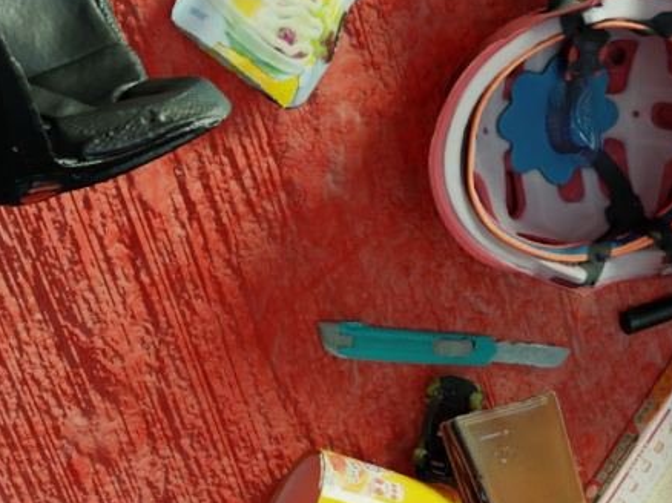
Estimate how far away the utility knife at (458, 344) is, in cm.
108.1
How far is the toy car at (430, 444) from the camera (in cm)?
108.6
